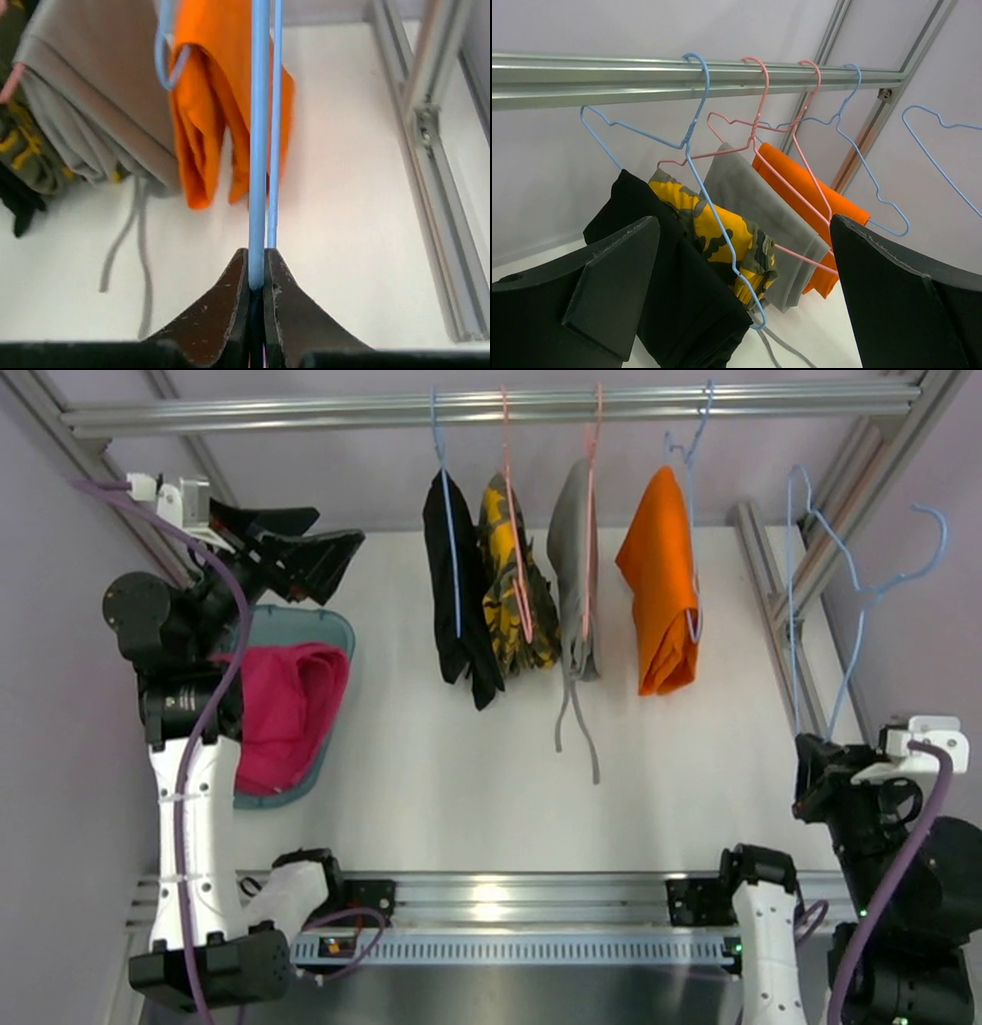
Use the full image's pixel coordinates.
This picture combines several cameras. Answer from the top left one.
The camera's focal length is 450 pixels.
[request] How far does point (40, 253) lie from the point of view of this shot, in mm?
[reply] 593 millimeters
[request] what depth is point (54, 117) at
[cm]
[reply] 42 centimeters
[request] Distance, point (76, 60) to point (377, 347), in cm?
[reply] 42 centimeters
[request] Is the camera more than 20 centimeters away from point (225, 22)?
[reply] Yep
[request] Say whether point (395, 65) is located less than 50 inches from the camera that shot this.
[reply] Yep
